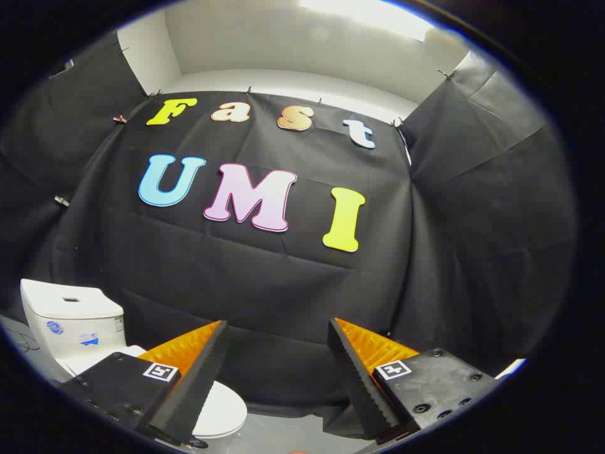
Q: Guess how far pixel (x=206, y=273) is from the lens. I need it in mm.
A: 709 mm
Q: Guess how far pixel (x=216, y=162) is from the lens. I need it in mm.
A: 882 mm
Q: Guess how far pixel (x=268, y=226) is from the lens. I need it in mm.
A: 816 mm
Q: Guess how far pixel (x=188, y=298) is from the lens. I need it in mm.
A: 659 mm
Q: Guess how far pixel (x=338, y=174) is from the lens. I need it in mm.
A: 983 mm
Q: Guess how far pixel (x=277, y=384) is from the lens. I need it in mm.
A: 590 mm
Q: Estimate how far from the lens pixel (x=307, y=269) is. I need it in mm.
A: 788 mm
